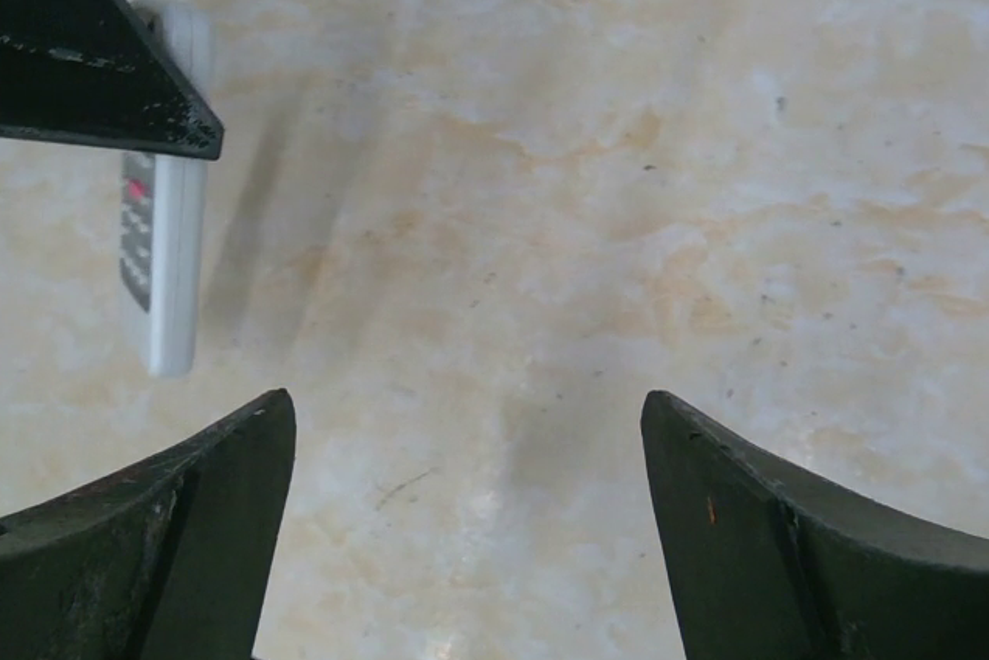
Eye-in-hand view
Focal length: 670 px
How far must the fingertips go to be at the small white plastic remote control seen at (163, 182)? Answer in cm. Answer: 14.3
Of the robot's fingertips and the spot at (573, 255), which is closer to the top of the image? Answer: the spot at (573, 255)
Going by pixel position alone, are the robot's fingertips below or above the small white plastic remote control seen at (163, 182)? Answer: below
